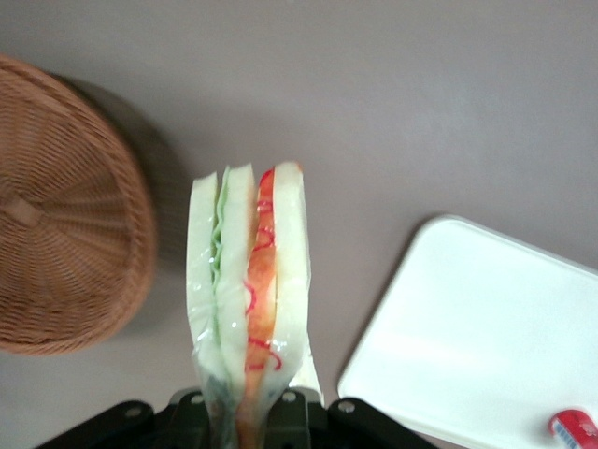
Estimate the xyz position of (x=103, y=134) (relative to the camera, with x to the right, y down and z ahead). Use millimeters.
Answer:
(-165, -79, 299)

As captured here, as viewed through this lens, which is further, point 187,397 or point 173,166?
point 173,166

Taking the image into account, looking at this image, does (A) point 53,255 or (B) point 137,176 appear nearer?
(B) point 137,176

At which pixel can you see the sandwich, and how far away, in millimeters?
(249, 290), 118 millimeters

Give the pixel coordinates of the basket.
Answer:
(65,224)

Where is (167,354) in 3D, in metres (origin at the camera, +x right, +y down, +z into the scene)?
(-0.163, 0.152, 0.440)

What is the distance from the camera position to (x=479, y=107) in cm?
34.0

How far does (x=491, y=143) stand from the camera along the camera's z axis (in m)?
0.350

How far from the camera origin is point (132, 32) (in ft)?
1.075

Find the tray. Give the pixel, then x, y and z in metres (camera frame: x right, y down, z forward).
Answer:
(485,345), at (0.214, 0.136, 0.420)

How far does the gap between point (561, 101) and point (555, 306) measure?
21.9 centimetres

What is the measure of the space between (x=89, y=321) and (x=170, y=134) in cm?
21.4

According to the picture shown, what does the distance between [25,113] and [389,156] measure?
13.57 inches

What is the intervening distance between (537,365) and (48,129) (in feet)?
1.916

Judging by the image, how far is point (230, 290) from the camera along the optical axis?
11.8 centimetres

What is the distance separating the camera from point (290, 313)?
0.120 meters

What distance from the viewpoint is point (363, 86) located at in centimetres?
33.8

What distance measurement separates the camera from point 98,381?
0.457 meters

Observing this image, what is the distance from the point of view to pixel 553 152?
0.351m
